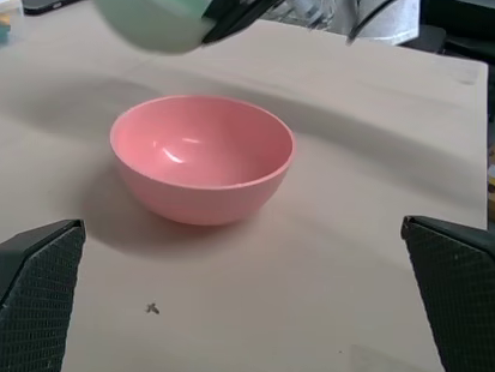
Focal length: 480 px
[INFO] the pink bowl_width: 12.1 centimetres
[INFO] distance from camera to the pink bowl: 39.9 centimetres
